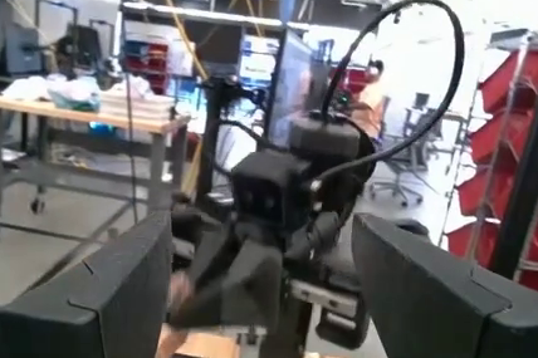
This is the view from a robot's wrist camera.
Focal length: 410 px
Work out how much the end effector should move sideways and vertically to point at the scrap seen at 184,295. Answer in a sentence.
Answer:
To face the scrap seen at 184,295 head-on, the hand should translate 42 mm to the left and 108 mm down.
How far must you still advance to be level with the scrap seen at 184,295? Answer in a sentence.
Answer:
The axial distance from the jaws to the scrap seen at 184,295 is 111 mm.
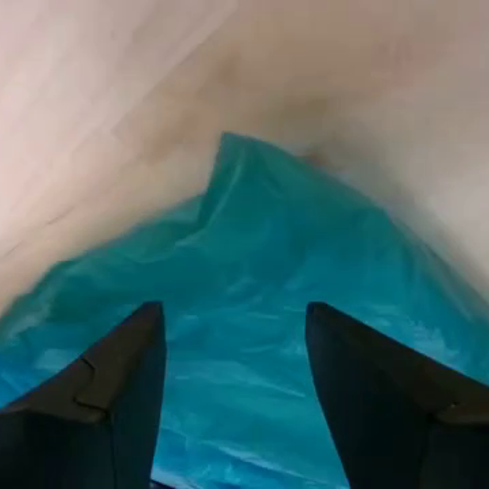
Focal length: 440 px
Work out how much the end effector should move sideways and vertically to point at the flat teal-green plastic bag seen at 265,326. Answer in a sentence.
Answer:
To face the flat teal-green plastic bag seen at 265,326 head-on, the hand should translate 14 mm to the right and 28 mm down.
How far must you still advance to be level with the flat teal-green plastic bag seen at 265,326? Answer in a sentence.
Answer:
The axial distance from the jaws to the flat teal-green plastic bag seen at 265,326 is 48 mm.
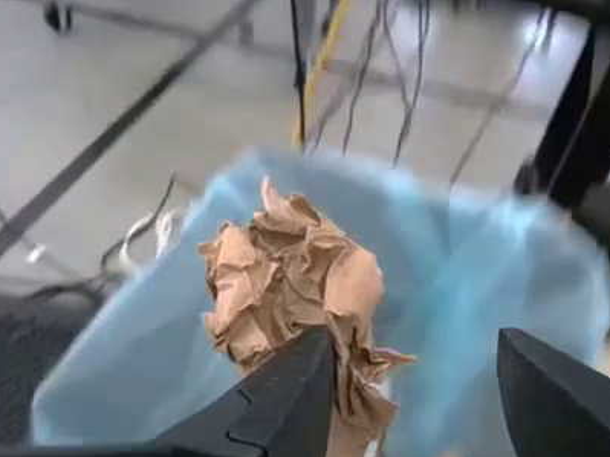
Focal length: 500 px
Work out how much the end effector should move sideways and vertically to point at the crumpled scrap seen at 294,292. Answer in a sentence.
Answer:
To face the crumpled scrap seen at 294,292 head-on, the hand should translate 32 mm to the left and 7 mm up.
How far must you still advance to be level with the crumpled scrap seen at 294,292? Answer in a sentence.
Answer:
The axial distance from the jaws to the crumpled scrap seen at 294,292 is 18 mm.
